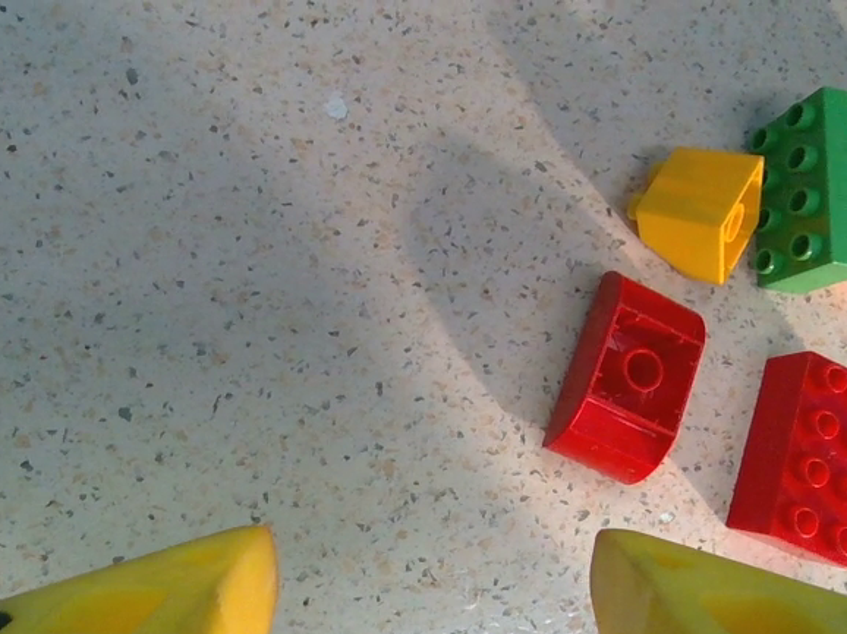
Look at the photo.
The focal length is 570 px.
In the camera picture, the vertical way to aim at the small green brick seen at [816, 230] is up.
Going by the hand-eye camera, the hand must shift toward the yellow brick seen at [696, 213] up.
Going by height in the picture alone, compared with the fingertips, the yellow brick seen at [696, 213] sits higher.
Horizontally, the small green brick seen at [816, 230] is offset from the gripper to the right.
